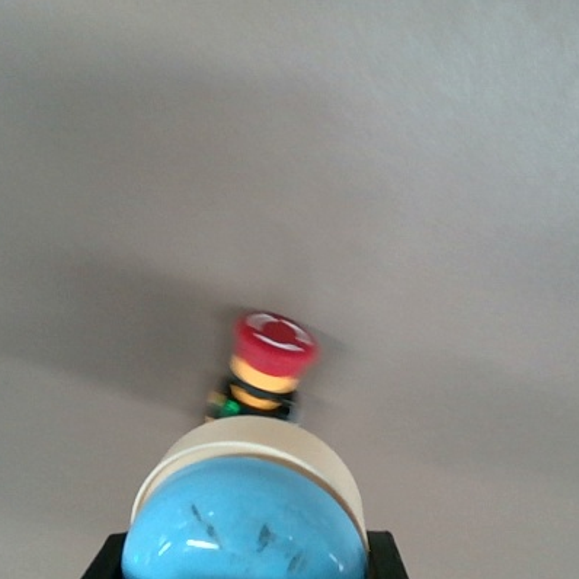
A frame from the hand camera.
### Suppose a depth-based mist overlay is applied to the picture. Which of the smooth pale-blue domed bell or the red emergency button @ column 272, row 341 would be hidden less by the mist?
the smooth pale-blue domed bell

### In a coordinate system for this image where y increases upward, would the red emergency button @ column 272, row 341 get a higher y value than the smooth pale-blue domed bell?
yes

